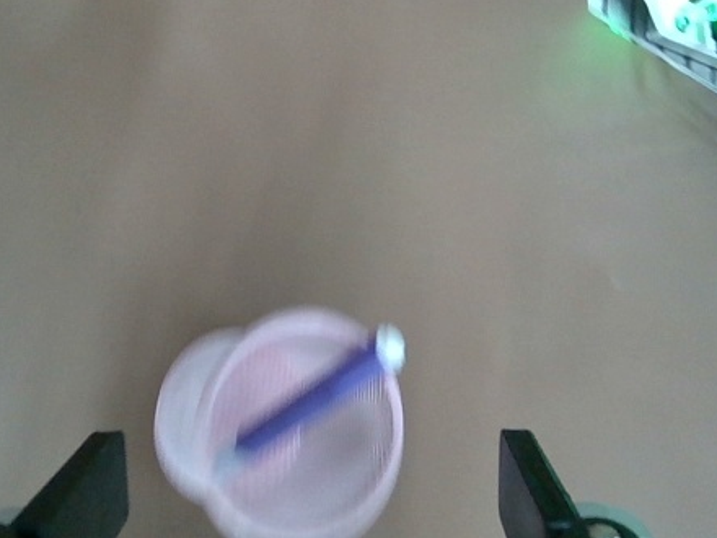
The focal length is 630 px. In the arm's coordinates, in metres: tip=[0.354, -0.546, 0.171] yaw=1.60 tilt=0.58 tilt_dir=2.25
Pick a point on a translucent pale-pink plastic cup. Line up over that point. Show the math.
Translucent pale-pink plastic cup: at (302, 494)
Spot straight below the gripper: (213, 420)
Gap right in the picture: about 0.038 m
Gap up in the picture: about -0.031 m
Picture right, in the arm's axes = (cos(yaw), sin(yaw)) = (cos(1.60), sin(1.60)) = (-0.029, 1.000)
Picture up, in the arm's axes = (-sin(yaw), cos(yaw)) = (-1.000, -0.029)
Move = gap right * picture right + gap up * picture up = 0.038 * (-0.029, 1.000) + (-0.031) * (-1.000, -0.029) = (0.030, 0.039) m
Goal = tip + move = (0.354, -0.546) + (0.030, 0.039) = (0.384, -0.507) m
Distance to move = sqrt(0.030^2 + 0.039^2) = 0.049 m
Lined up before the move (within 0.02 m)? 0.049 >= 0.02, so no
